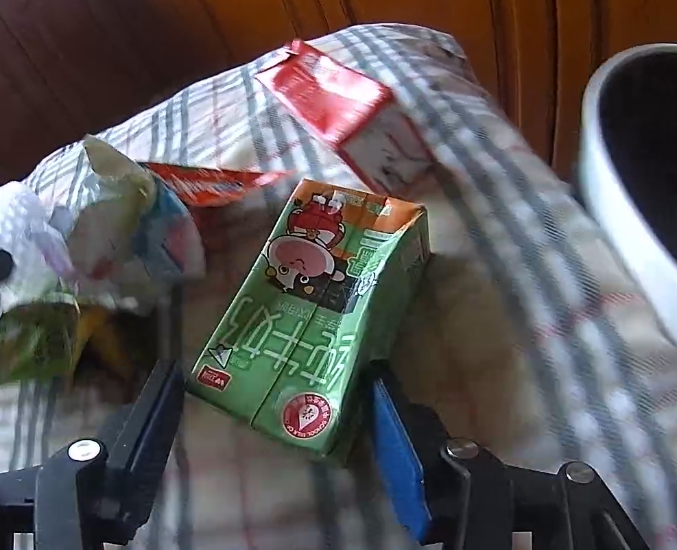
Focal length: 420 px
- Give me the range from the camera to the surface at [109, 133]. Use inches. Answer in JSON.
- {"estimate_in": 12.1}
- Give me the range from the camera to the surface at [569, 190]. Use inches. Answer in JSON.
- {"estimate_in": 5.9}
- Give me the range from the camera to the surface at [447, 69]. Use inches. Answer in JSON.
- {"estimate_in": 9.4}
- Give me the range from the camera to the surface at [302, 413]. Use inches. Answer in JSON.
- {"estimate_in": 3.9}
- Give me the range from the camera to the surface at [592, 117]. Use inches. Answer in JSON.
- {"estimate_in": 5.8}
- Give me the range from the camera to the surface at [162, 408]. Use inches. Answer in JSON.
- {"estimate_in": 3.6}
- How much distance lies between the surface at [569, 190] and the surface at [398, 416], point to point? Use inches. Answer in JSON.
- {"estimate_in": 4.7}
